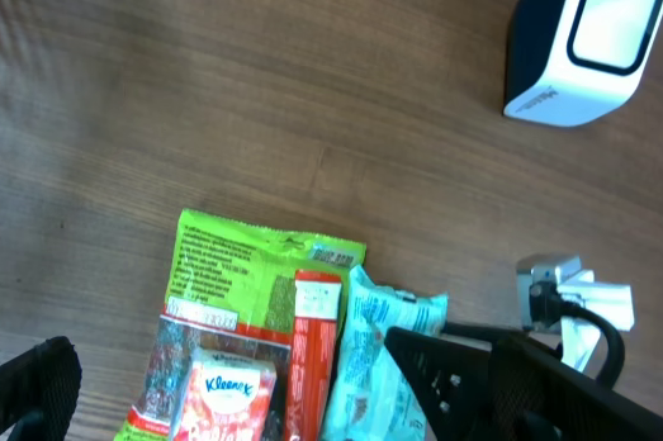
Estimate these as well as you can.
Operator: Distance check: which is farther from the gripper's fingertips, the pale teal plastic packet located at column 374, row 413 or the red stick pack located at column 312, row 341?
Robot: the pale teal plastic packet
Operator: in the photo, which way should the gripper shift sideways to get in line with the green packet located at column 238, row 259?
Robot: left
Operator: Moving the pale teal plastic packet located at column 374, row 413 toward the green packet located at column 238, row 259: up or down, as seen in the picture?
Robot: up
